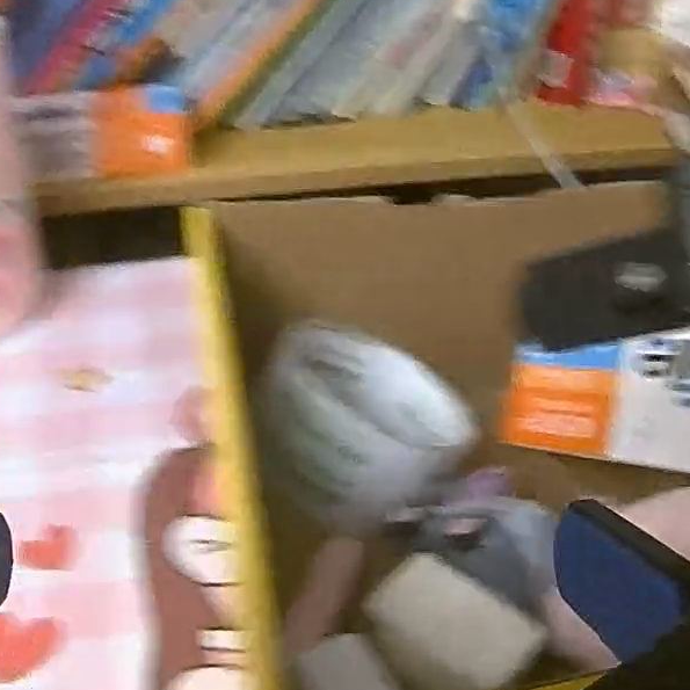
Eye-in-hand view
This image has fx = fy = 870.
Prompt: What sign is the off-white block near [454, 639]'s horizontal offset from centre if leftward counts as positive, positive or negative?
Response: Negative

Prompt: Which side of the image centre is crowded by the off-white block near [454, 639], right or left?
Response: Right

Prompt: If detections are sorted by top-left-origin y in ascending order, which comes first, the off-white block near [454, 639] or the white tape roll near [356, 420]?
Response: The white tape roll

